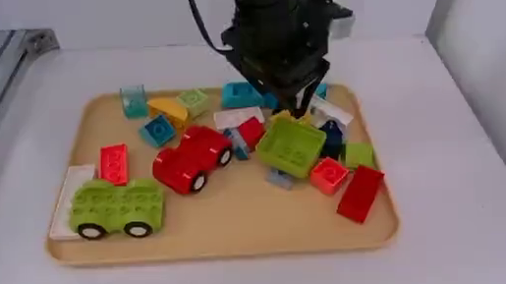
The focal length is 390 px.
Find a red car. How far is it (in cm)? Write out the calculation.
Location: (191, 159)
Opposite edges: (165, 184), (219, 132)
Size in the image = √((219 - 165)² + (184 - 132)²) = 75 px
Physical size ≈ 9.4 cm
Distance from the camera = focal length × physical size / size in the image = 390 × 9.4 / 75 = 48.9 cm
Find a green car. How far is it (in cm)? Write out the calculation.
Location: (118, 209)
Opposite edges: (71, 209), (163, 209)
Size in the image = 163 - 71 = 92 px
Physical size ≈ 9.7 cm
Distance from the camera = focal length × physical size / size in the image = 390 × 9.7 / 92 = 41.1 cm
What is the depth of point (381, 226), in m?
0.425
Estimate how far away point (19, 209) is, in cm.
44.1
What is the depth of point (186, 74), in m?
0.604
